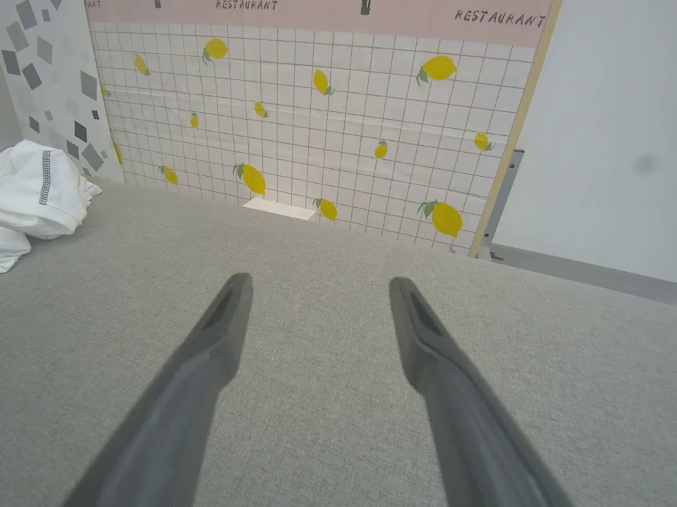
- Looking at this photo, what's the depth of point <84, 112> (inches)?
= 44.8
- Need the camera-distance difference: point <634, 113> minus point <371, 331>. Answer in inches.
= 20.4
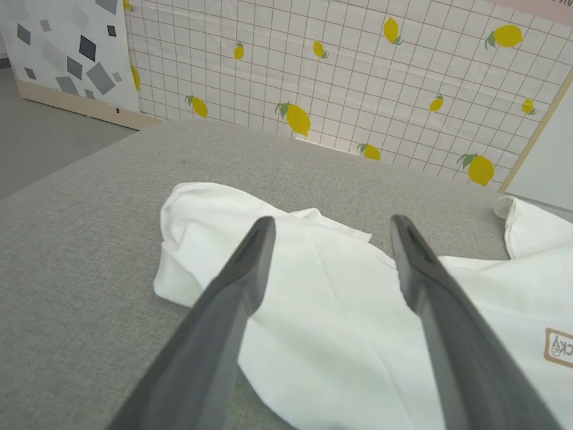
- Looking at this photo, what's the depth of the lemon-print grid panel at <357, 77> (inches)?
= 30.8
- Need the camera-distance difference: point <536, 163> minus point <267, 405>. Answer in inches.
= 28.3
